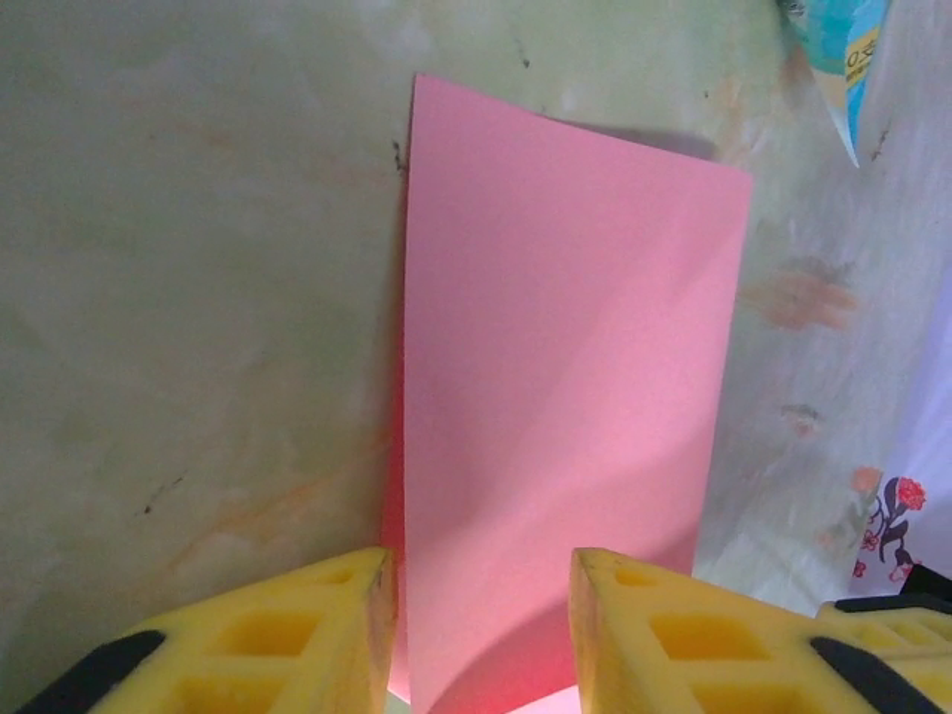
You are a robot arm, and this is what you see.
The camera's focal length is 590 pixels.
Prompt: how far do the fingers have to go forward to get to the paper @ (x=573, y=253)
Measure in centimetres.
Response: Approx. 3.8 centimeters.

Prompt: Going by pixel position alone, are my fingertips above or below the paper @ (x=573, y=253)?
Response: Below.

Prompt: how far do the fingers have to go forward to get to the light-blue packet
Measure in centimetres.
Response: Approx. 9.7 centimeters.

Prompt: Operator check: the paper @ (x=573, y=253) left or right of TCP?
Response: Right.

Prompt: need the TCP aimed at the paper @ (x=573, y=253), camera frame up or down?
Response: Up.

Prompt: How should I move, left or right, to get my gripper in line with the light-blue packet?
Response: Right.

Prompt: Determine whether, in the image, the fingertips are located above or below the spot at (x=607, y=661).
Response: Above.

